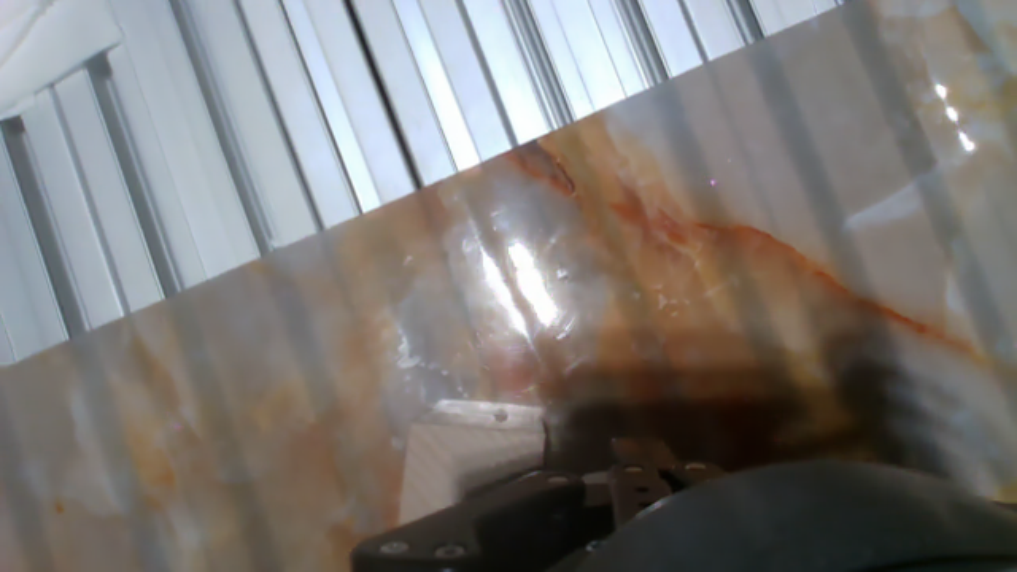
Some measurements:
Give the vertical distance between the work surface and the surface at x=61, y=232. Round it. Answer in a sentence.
It's 0 cm up.

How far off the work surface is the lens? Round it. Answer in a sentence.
The camera is at 31 cm.

